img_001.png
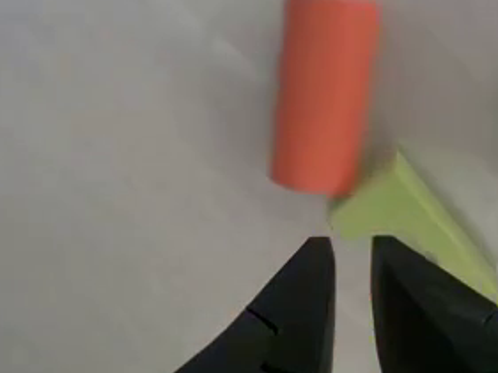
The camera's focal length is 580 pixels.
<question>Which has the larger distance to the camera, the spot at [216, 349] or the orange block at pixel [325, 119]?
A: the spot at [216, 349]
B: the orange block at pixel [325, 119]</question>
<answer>B</answer>
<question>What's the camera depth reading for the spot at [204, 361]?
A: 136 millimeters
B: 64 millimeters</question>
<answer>B</answer>
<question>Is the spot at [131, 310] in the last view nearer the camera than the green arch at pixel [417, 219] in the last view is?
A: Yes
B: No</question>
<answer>B</answer>
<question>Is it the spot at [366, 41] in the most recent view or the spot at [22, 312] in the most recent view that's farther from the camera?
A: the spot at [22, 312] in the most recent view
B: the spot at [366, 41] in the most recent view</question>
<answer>A</answer>
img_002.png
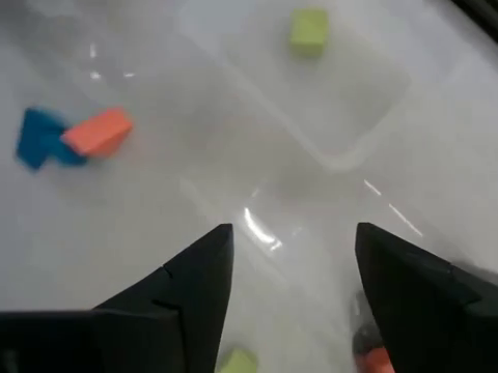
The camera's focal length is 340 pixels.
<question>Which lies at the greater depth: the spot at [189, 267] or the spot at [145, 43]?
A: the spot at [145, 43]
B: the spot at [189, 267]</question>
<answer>A</answer>
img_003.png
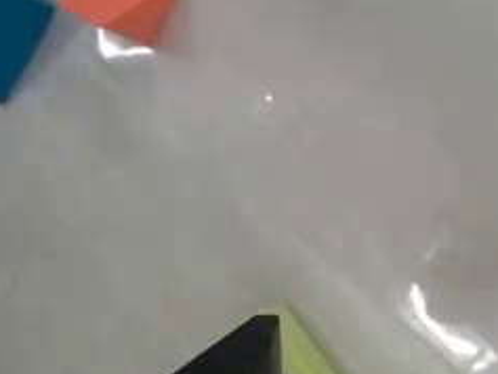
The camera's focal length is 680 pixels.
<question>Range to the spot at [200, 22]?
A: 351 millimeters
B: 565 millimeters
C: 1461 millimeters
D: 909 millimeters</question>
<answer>A</answer>
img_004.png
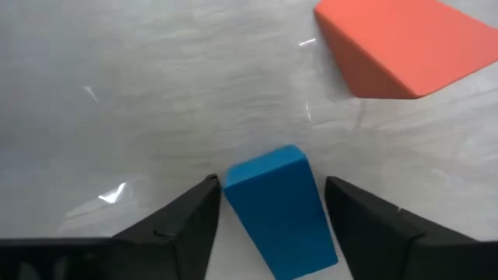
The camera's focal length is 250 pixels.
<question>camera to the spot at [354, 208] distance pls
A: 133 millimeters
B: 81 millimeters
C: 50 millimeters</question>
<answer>B</answer>
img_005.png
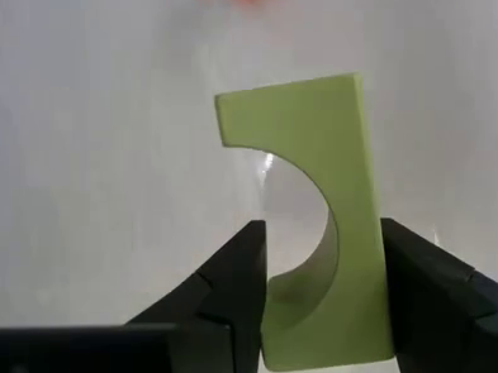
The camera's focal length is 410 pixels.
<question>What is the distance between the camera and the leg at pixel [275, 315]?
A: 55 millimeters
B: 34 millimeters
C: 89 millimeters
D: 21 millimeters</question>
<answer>C</answer>
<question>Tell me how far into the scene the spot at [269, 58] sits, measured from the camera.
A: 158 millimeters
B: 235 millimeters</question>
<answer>B</answer>
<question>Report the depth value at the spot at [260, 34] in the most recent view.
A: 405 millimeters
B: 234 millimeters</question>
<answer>B</answer>
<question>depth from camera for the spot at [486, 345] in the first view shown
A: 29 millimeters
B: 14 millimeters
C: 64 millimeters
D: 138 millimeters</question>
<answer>C</answer>
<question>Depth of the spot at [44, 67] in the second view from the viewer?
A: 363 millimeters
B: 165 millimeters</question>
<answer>A</answer>
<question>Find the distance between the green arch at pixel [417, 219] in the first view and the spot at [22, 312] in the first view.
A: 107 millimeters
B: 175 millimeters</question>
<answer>B</answer>
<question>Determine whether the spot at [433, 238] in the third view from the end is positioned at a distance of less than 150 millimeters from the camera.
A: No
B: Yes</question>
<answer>A</answer>
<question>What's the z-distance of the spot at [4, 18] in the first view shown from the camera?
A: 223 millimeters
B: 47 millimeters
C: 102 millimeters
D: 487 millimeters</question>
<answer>A</answer>
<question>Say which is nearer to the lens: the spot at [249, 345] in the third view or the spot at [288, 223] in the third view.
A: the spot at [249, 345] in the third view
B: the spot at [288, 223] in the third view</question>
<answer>A</answer>
